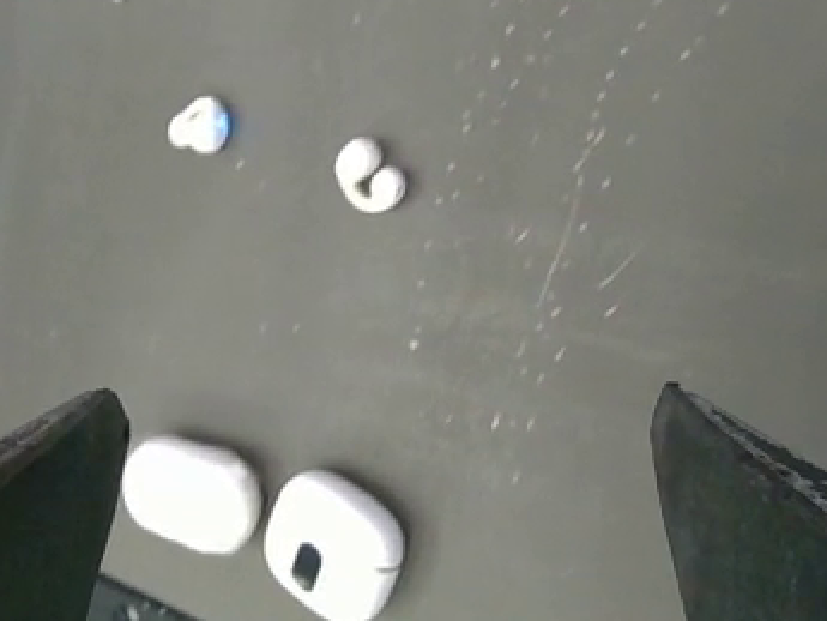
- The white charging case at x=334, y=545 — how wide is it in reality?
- ~0.05 m
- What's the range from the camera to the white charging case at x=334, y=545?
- ~0.33 m
